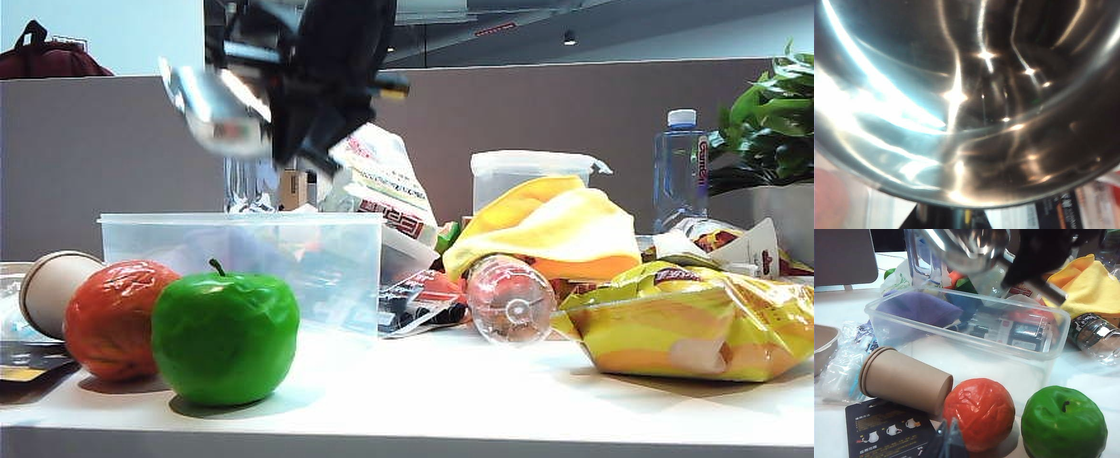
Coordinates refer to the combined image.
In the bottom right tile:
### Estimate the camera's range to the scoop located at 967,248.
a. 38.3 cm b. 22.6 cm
b

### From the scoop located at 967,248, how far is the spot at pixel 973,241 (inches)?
0.3 in

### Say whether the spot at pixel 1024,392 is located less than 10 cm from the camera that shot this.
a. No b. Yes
a

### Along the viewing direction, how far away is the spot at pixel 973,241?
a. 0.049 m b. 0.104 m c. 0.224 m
c

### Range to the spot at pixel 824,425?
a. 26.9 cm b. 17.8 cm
a

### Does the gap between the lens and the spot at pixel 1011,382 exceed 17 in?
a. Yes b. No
b

